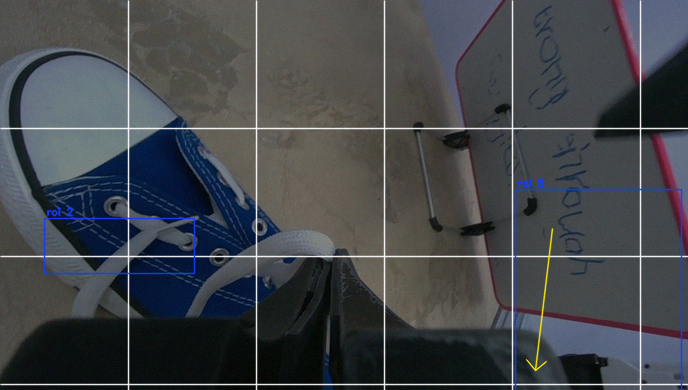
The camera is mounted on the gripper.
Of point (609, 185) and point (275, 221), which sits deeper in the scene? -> Point (609, 185)
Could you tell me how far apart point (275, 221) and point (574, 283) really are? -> 13.2 inches
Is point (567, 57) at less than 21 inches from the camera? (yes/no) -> Yes
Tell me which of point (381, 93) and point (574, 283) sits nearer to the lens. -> Point (574, 283)
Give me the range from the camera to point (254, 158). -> 10.5 inches
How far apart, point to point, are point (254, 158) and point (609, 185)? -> 13.2 inches
